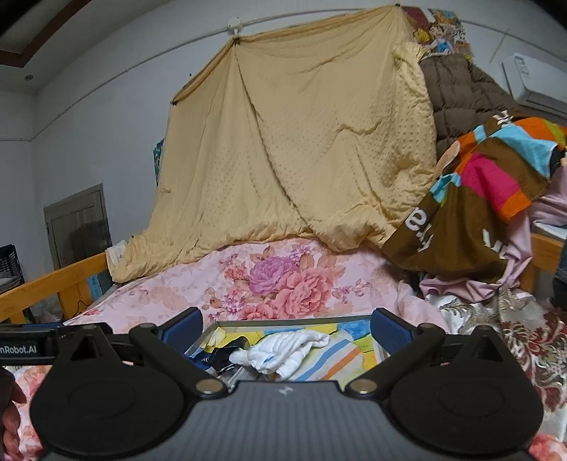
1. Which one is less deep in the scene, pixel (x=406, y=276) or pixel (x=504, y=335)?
pixel (x=504, y=335)
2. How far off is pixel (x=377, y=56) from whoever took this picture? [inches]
33.7 in
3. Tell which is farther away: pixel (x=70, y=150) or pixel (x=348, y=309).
pixel (x=70, y=150)
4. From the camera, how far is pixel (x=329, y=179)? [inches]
33.7 in
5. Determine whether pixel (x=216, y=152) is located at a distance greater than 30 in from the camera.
yes
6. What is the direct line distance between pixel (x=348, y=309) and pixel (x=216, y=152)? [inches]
29.4 in
